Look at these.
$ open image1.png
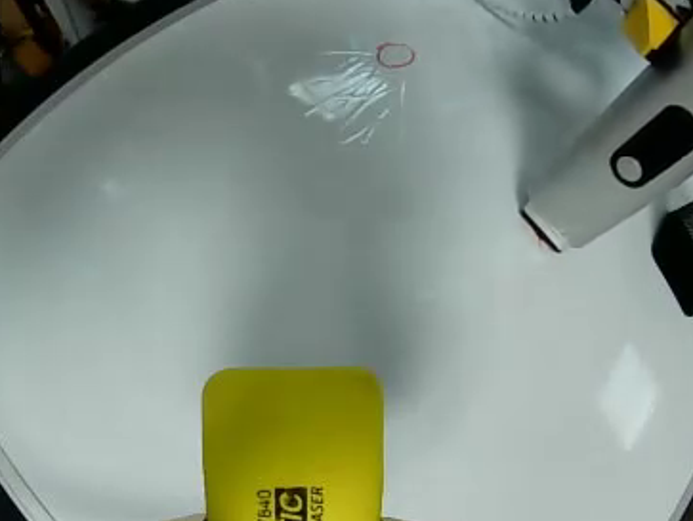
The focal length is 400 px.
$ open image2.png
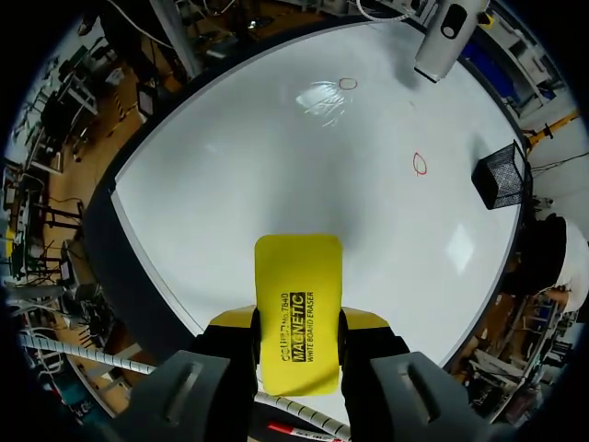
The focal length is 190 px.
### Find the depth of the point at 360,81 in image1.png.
Depth: 259 mm.

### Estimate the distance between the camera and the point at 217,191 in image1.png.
Approximately 217 mm.

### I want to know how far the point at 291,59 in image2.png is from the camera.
Somewhere near 230 mm.

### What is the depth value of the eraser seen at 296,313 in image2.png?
I'd estimate 92 mm.

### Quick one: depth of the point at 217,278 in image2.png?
About 194 mm from the camera.

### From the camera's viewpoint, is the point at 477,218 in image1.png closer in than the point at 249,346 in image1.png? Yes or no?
No

